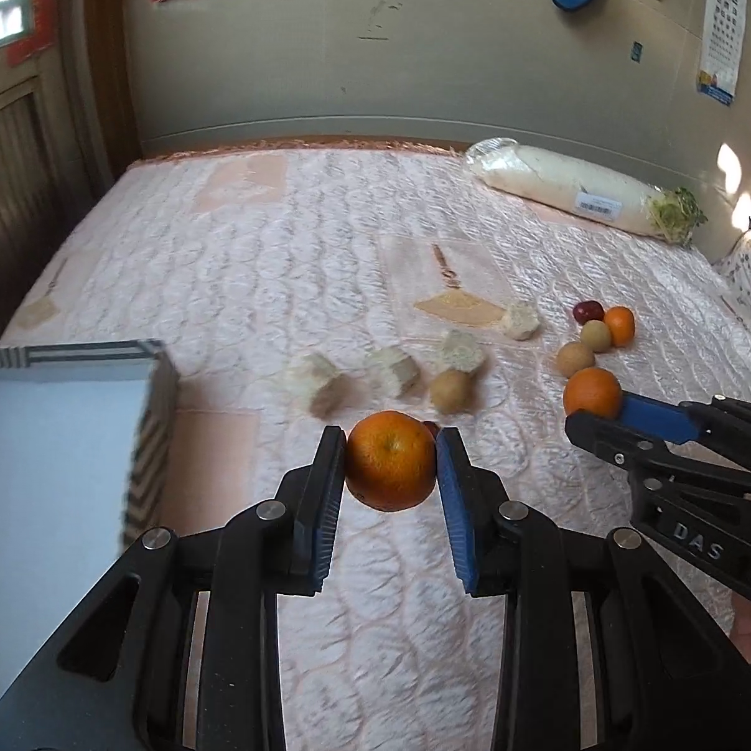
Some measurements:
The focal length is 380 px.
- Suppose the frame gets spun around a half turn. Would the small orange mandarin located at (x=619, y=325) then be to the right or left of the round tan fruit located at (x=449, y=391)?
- Left
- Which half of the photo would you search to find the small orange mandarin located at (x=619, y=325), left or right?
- Right
